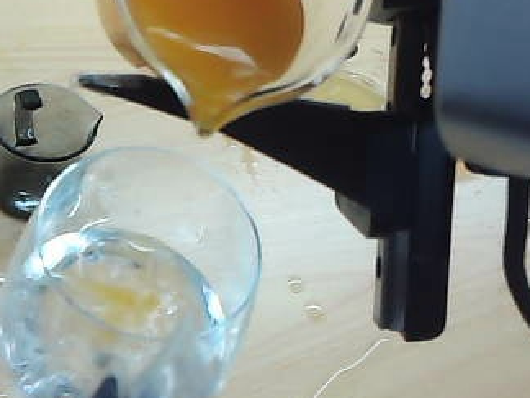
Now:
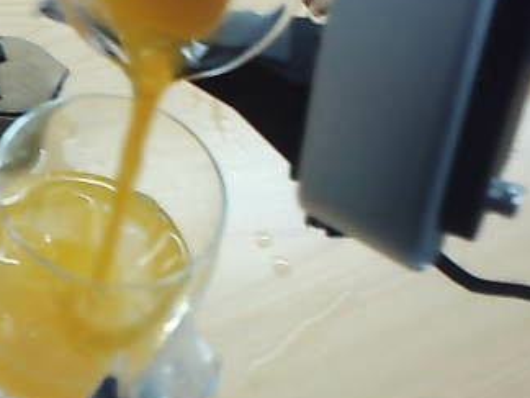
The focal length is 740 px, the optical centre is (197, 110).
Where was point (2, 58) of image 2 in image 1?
[38, 104]
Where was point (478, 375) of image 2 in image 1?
out of view
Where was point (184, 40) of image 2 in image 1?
moved
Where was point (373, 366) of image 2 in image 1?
out of view
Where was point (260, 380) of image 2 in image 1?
out of view
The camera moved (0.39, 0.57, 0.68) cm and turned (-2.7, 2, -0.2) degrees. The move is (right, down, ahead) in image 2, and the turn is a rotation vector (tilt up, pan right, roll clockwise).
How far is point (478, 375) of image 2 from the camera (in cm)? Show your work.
In image 1: out of view, so can't triangulate
Depth ≈ 43.3 cm
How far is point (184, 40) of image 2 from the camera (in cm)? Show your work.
In image 1: it moved, so can't triangulate
Depth ≈ 17.6 cm
